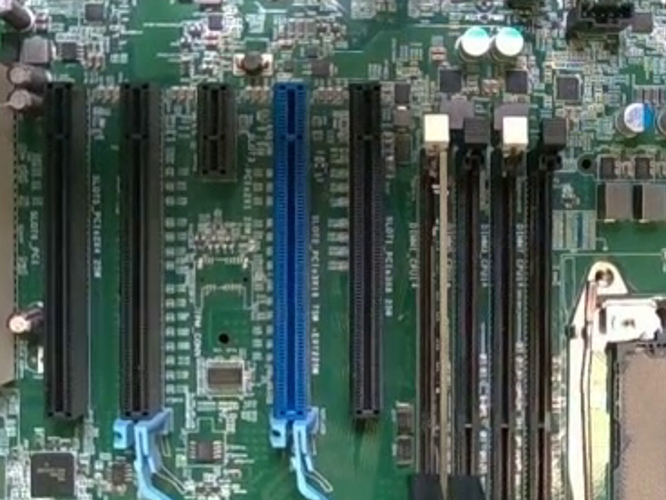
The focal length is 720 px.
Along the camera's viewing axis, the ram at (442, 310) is 194 mm out.
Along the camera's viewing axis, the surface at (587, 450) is 201 mm out.
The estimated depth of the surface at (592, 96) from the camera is 200 mm.
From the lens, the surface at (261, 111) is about 204 mm away.
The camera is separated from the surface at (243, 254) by 205 mm.
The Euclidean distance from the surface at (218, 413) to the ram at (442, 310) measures 70 mm.
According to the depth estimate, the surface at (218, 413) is 206 mm from the camera.
